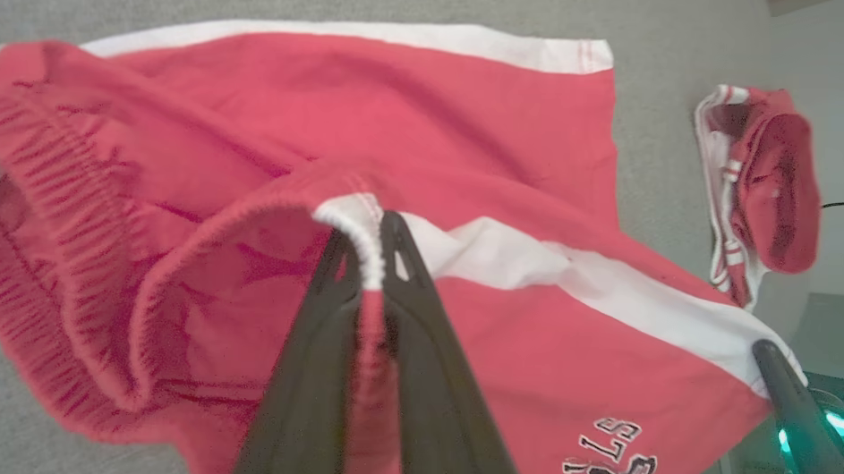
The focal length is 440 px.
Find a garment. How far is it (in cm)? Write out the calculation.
Pixel: (753, 132)
Endpoints: (750, 88), (768, 270)
Size in pixels = √((768 - 750)² + (270 - 88)²) = 183 px
True size ≈ 12.7 cm
Depth = focal length × true size / size in pixels = 440 × 12.7 / 183 = 30.5 cm
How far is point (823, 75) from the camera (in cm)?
67.8
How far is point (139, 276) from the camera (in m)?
0.123
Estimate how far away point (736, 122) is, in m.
0.302
